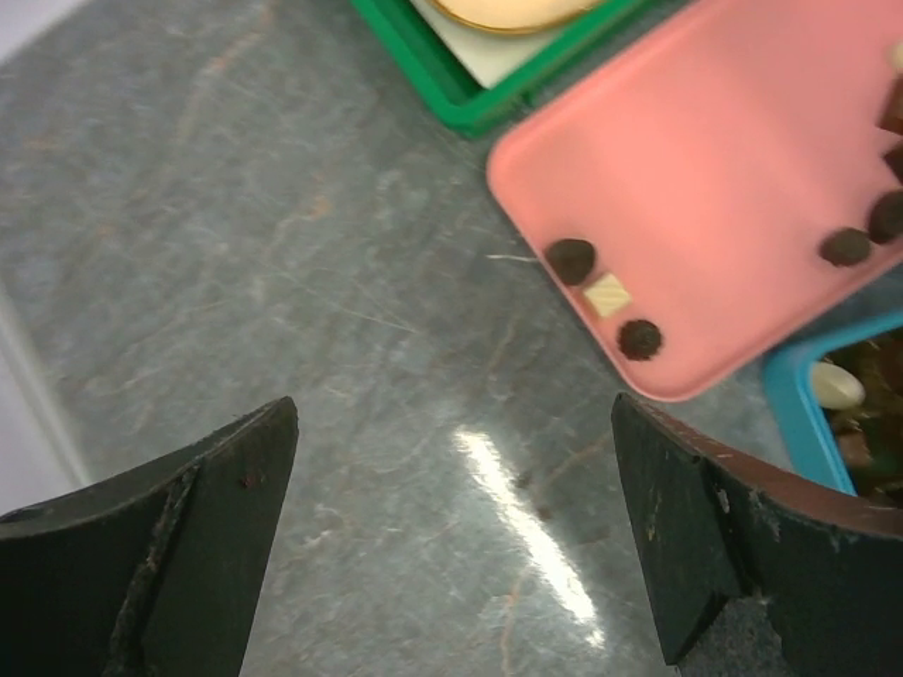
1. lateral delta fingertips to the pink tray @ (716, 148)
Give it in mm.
180mm right
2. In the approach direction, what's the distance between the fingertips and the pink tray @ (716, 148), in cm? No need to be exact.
26cm
